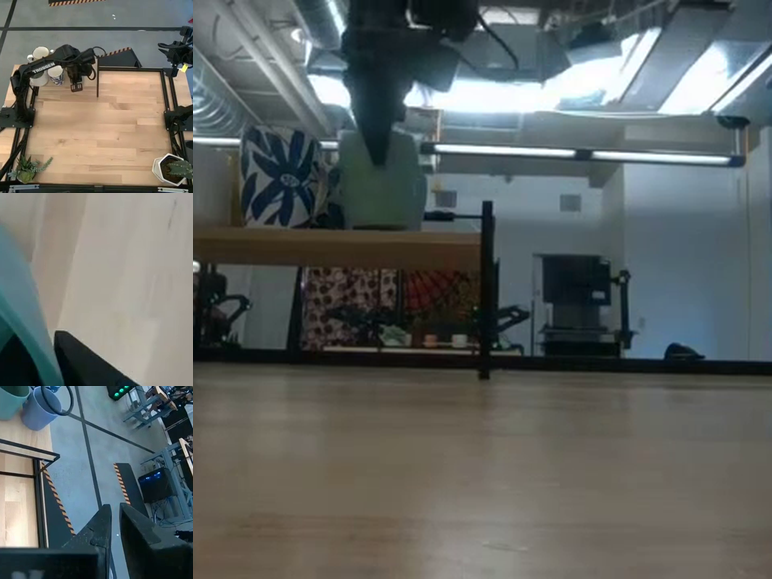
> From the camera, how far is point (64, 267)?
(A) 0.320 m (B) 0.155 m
(A) 0.320 m
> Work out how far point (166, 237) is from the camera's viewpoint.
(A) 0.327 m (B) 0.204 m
(A) 0.327 m
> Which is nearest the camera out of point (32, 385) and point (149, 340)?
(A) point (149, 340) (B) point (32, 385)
(B) point (32, 385)
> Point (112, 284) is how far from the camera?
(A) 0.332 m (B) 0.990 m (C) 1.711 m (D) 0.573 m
(A) 0.332 m
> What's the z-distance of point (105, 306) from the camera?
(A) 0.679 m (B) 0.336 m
(B) 0.336 m
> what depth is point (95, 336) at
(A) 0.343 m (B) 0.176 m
(A) 0.343 m
